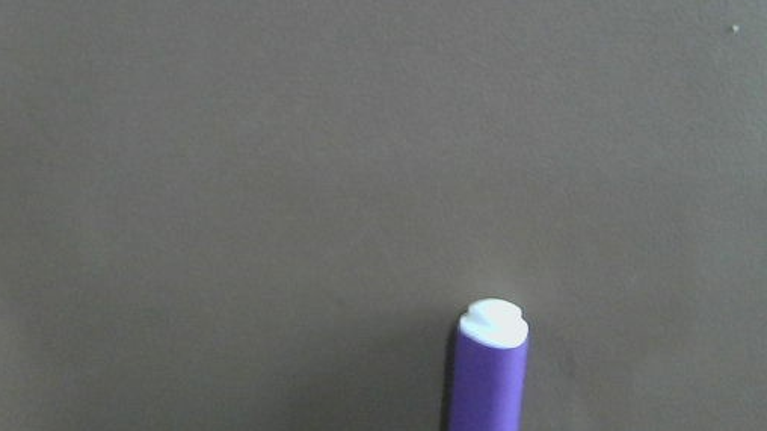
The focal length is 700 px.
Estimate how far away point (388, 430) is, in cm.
16.8
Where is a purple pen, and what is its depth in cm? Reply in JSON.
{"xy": [491, 331], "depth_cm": 15.4}
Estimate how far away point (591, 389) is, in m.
0.168
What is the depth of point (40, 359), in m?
0.163
